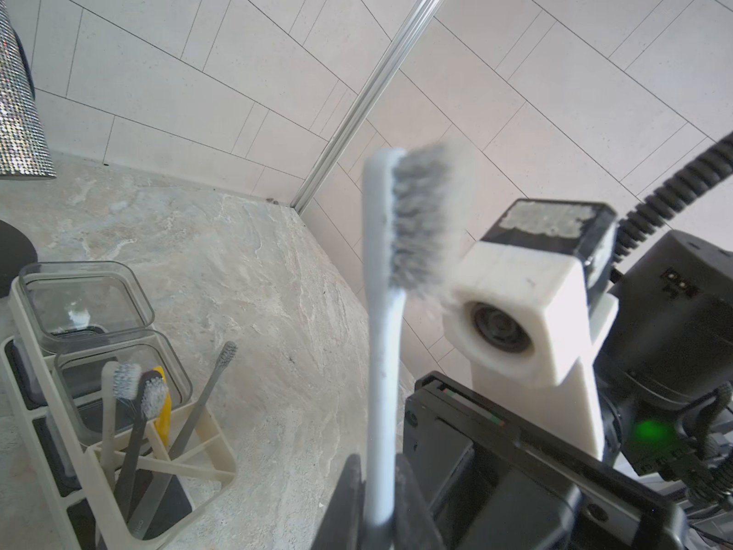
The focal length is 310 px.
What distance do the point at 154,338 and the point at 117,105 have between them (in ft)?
1.384

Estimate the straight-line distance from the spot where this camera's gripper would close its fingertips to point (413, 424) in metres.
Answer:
0.043

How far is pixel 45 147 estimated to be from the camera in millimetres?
247

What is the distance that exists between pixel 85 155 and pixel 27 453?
456 mm

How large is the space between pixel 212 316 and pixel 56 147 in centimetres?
34.9

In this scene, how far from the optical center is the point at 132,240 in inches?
18.24

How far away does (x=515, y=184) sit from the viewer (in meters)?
0.646

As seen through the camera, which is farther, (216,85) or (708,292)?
(216,85)

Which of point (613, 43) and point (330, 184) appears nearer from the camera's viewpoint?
point (613, 43)

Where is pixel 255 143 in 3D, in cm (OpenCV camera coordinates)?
(-24.3, -26.9, 69.7)

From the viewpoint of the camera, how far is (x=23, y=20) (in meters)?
0.395

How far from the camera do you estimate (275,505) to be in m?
0.346

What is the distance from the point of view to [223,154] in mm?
671

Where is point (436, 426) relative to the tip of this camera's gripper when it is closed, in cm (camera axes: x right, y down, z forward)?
(2.7, 0.6, 3.5)

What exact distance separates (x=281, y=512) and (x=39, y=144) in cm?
39.1

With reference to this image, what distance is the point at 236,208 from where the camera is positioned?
0.691m

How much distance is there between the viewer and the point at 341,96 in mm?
745

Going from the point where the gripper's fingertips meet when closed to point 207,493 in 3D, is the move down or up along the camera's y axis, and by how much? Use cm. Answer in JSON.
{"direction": "down", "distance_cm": 15.8}

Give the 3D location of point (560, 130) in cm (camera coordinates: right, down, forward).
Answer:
(38.3, -26.5, 60.3)

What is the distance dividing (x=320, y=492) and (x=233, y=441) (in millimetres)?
128

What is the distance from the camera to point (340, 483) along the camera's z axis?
0.254 ft

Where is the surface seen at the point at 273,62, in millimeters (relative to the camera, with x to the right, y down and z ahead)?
(-173, -372, 600)

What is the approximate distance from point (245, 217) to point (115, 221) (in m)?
0.247

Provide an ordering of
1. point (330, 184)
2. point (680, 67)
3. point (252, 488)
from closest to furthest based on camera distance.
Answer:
point (252, 488) → point (680, 67) → point (330, 184)

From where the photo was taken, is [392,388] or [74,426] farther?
[74,426]

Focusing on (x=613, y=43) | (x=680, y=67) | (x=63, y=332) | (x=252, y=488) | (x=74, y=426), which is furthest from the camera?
(x=613, y=43)

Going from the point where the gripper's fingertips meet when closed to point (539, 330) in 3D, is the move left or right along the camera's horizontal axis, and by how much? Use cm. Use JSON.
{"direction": "right", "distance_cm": 3.9}
